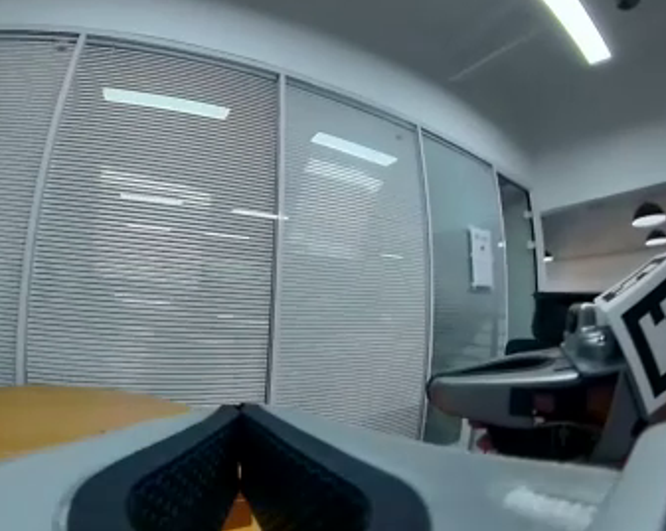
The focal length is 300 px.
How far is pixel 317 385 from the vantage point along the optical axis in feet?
4.780

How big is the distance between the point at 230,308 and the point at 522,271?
3074 millimetres

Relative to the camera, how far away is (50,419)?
19.78 inches

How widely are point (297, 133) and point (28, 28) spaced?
1.559 metres

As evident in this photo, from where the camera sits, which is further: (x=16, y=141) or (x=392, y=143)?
(x=392, y=143)

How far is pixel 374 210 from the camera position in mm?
1790

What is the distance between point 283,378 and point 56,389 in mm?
967

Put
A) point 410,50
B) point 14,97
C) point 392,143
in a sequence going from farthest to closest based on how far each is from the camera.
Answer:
point 410,50 → point 392,143 → point 14,97

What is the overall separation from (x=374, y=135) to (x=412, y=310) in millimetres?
1129

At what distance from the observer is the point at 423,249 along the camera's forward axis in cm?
200.2

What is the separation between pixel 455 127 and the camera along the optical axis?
250.4cm

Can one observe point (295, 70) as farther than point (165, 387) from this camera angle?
Yes

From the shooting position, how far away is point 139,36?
3.492 feet

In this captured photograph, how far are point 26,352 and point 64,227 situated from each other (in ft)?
1.763

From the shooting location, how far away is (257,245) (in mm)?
1356

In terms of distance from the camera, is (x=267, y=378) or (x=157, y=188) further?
(x=267, y=378)

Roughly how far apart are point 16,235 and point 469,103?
358.2 cm

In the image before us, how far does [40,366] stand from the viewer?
0.766m

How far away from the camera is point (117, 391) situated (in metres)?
0.836

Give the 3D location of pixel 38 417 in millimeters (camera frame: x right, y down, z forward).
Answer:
(-742, 425, 488)

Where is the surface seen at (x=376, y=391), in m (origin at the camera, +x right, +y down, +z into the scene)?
(0.266, 0.713, 1.672)

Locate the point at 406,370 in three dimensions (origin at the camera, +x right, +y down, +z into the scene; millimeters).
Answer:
(459, 630, 1817)

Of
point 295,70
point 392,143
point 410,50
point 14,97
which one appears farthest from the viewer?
point 410,50
